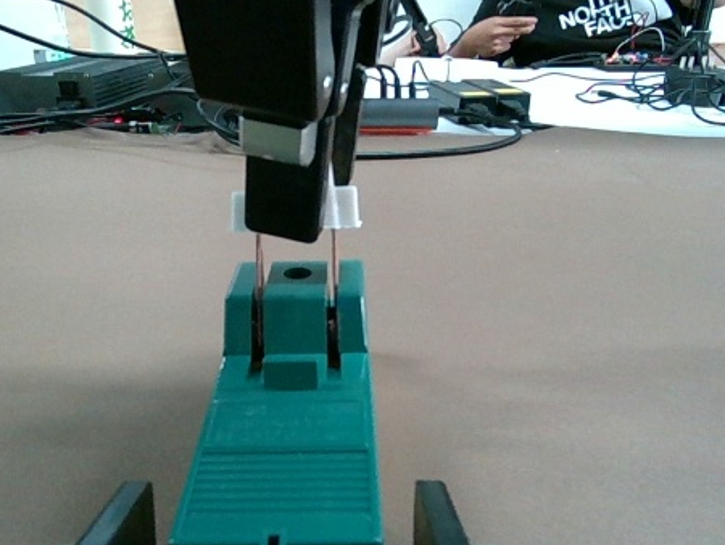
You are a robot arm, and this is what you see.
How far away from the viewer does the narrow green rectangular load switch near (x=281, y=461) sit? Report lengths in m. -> From where the picture was taken, the narrow green rectangular load switch near (x=281, y=461) is about 0.141 m away.
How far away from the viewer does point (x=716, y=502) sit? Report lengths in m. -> From where the picture was taken, point (x=716, y=502) is about 0.172 m away.
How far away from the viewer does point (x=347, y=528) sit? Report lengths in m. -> From where the picture was taken, point (x=347, y=528) is about 0.124 m away.
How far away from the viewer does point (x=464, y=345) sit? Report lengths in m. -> From where the picture was taken, point (x=464, y=345) is about 0.249 m away.
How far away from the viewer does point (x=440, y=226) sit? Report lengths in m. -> From where the picture was taken, point (x=440, y=226) is about 0.379 m away.
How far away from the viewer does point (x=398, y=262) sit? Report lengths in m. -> From where the picture was taken, point (x=398, y=262) is about 0.328 m away.
